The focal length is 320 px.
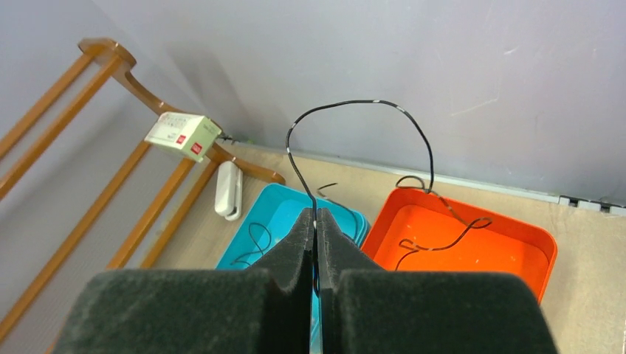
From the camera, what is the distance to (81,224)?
1.546ft

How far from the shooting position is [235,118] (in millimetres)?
662

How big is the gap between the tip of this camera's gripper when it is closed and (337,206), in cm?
30.2

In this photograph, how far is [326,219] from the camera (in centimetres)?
12.4

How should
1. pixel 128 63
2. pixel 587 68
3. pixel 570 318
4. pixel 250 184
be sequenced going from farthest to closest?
pixel 250 184
pixel 128 63
pixel 570 318
pixel 587 68

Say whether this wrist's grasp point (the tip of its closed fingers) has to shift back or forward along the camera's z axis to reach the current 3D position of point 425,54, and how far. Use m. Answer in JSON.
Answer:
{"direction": "forward", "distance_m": 0.193}

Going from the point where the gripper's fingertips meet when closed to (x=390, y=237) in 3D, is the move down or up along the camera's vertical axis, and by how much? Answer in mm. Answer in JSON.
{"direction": "down", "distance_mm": 61}

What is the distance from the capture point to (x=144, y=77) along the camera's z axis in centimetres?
57.9

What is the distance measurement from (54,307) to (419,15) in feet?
2.033

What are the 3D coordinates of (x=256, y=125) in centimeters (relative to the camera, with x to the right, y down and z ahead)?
(-12.6, -11.4, 64.9)

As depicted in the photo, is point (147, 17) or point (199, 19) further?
point (147, 17)

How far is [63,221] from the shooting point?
0.481 metres

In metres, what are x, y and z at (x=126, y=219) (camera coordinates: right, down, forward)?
(-0.317, 0.061, 0.524)

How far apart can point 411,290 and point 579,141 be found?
1.411 ft

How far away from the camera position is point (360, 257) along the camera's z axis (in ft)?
0.290

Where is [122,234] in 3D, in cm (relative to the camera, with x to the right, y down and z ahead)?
(-32.3, 8.6, 52.4)

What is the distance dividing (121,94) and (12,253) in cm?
27.8

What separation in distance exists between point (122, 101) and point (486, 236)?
588 mm

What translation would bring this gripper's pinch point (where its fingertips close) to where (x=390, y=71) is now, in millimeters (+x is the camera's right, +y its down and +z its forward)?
(87, -149, 235)

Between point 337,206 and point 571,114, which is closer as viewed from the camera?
point 571,114

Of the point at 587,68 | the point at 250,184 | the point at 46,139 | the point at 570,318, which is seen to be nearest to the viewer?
the point at 587,68

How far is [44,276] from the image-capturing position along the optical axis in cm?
44.8

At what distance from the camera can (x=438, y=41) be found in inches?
12.68

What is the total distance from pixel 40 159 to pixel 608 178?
742 mm

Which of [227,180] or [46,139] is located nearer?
[46,139]

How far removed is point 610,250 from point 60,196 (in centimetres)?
71.6

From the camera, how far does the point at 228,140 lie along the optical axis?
28.75 inches
